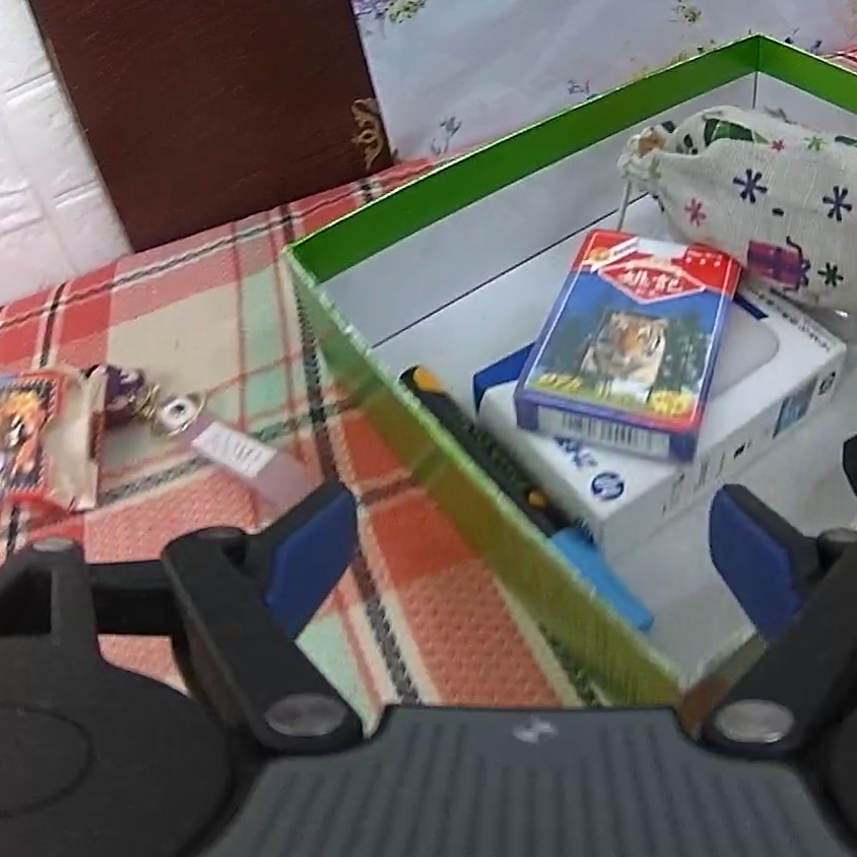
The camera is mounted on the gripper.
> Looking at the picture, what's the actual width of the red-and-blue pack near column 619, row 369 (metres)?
Best guess: 0.057 metres.
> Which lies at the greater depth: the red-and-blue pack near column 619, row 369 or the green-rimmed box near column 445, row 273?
The farther one is the green-rimmed box.
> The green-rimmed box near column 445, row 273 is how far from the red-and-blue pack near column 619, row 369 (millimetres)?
It's about 119 millimetres.
